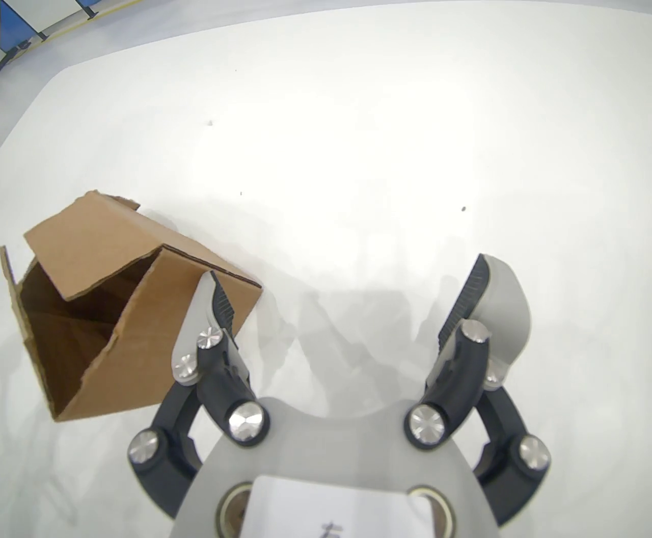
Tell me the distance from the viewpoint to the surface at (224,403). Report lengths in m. 0.065 meters
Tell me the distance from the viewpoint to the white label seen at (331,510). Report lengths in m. 0.044 meters
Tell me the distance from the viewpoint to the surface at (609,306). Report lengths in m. 0.127 meters
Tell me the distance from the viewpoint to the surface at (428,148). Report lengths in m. 0.184 meters
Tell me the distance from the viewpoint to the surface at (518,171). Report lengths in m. 0.164 meters
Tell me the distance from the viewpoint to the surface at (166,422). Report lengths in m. 0.069 meters
